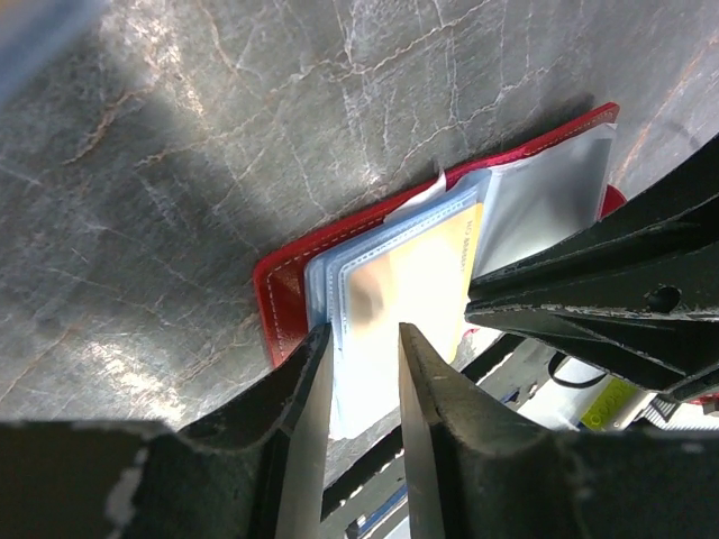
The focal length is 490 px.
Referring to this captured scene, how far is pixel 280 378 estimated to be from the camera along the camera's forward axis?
9.8 cm

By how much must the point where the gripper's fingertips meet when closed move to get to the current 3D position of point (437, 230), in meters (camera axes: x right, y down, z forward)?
(0.023, -0.031, 0.001)

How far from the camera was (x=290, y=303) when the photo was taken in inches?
5.49

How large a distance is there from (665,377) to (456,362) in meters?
0.103

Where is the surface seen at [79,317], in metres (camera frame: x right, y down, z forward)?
(-0.058, 0.010, 0.101)

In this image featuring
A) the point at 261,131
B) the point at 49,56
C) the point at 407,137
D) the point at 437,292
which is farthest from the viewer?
the point at 437,292

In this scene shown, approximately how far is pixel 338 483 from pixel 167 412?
0.501ft

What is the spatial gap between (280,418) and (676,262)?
0.120 m

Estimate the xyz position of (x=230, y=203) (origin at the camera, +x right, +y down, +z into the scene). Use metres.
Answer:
(-0.029, -0.015, 0.109)

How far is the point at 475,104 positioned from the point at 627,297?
0.074 m

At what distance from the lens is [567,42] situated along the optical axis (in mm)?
154

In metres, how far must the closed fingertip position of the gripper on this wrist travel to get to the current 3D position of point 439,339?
0.050

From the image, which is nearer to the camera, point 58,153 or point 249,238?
point 58,153

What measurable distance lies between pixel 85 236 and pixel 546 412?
500mm

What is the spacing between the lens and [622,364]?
18.2cm

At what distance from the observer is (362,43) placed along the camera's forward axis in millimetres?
107

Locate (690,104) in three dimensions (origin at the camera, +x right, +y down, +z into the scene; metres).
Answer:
(0.181, -0.090, 0.260)

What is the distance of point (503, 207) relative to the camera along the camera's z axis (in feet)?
0.581

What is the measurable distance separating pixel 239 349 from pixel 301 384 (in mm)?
50

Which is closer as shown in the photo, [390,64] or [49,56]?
[49,56]

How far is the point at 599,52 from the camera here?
0.170 meters

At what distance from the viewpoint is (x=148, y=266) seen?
0.345 feet

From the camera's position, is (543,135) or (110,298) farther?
(543,135)

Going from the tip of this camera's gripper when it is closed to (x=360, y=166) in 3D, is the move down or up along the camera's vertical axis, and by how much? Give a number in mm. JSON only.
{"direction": "up", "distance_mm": 46}

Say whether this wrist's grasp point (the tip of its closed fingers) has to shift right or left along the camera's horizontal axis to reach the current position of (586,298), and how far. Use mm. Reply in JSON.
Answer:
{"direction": "right", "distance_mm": 73}

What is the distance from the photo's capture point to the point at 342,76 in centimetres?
10.8

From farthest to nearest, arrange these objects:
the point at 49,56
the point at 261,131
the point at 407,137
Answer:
1. the point at 407,137
2. the point at 261,131
3. the point at 49,56
